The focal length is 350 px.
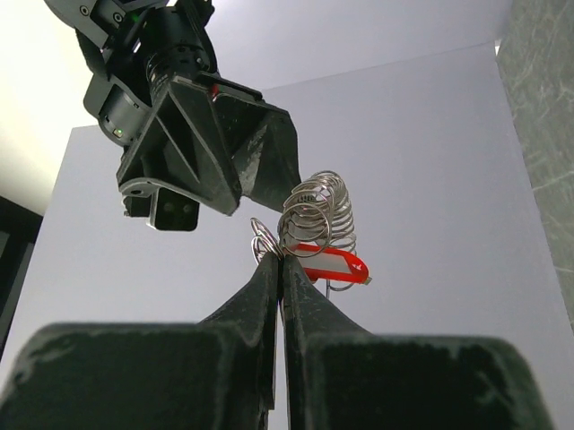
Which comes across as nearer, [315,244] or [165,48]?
[315,244]

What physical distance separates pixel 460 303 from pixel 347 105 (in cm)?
51.7

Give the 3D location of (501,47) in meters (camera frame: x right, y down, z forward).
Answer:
(0.460, -0.365, 0.742)

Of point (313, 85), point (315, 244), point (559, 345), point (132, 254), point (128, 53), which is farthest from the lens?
point (313, 85)

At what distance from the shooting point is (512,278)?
0.64 metres

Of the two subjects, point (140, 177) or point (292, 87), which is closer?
point (140, 177)

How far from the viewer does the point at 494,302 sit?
2.075 ft

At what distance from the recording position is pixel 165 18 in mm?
275

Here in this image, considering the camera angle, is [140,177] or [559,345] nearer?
[140,177]

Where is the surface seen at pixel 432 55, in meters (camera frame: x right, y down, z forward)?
(0.354, -0.391, 0.841)

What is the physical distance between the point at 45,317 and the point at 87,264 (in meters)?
0.16

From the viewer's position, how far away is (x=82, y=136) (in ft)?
3.42

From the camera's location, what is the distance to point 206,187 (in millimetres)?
187

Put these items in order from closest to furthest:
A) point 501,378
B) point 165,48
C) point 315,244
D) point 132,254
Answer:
point 501,378, point 315,244, point 165,48, point 132,254

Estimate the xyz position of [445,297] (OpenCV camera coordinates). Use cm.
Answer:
(29.9, 15.2, 65.8)

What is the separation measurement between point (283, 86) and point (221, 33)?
0.720 ft

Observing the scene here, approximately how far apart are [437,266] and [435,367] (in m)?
0.71

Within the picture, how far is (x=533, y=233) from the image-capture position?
653 millimetres

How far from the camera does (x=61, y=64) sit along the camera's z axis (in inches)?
34.76

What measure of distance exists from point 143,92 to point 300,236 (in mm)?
218

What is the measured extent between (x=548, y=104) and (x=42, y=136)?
4.573 feet

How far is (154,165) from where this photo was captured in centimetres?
22.6

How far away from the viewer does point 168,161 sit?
0.22 meters
